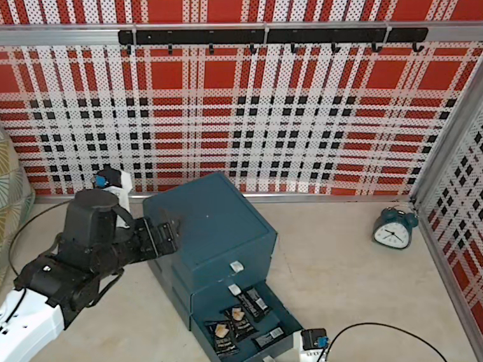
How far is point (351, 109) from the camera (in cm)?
109.3
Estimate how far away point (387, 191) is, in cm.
126.7
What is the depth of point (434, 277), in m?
1.08
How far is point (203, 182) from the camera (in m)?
0.96
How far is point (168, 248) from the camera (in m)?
0.69
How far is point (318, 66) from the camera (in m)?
1.00
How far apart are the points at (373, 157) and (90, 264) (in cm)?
90.1
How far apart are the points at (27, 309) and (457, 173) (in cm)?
106.5
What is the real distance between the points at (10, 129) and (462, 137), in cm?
107.3
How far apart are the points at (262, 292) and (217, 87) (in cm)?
47.0
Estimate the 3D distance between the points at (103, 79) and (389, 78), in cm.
63.0
